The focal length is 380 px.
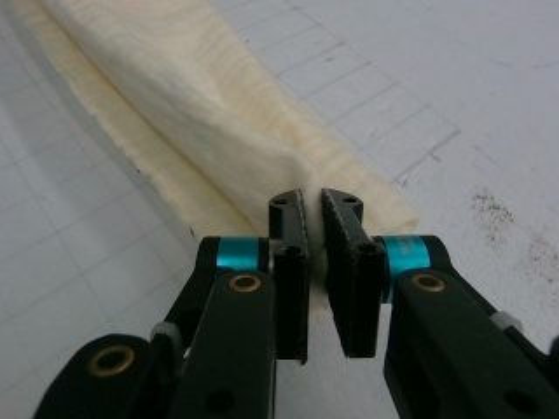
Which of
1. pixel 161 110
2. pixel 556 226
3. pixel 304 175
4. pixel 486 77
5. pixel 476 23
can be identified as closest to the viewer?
pixel 304 175

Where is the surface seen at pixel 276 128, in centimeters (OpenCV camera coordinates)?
(-0.1, -3.3, 15.5)

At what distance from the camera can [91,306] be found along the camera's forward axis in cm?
12.0

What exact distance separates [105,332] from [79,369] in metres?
0.071

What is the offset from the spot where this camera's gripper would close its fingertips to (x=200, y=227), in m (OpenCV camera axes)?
(-0.032, 0.000, 0.010)

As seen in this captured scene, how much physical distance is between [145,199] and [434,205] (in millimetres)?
112

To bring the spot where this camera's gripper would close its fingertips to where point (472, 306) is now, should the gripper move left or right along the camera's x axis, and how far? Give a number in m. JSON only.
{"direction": "right", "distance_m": 0.025}

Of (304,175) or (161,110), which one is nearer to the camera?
(304,175)

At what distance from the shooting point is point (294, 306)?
77 millimetres

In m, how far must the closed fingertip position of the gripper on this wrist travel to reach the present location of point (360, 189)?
0.042

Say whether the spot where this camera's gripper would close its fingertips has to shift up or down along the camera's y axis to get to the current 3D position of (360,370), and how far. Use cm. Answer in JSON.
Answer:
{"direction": "down", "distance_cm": 4.4}

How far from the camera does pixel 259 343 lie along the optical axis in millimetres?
55

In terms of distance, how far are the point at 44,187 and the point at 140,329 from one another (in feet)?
0.224

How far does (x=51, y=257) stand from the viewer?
0.416 feet

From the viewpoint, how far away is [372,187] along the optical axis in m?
0.149

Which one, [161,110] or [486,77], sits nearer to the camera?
[161,110]

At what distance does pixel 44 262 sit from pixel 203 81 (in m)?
0.096

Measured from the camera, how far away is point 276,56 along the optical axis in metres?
0.193

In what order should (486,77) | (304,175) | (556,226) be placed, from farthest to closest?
1. (486,77)
2. (556,226)
3. (304,175)

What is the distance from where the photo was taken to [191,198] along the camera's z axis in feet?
0.420

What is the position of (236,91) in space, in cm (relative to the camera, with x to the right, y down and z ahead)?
(-1.9, -5.2, 16.6)

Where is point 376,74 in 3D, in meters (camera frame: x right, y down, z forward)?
(0.049, -0.069, 0.194)

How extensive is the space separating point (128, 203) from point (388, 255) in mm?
100

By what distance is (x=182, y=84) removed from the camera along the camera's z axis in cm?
13.2

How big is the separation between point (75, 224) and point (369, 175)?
0.374ft

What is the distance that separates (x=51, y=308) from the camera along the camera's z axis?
118mm

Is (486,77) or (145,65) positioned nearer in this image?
(145,65)
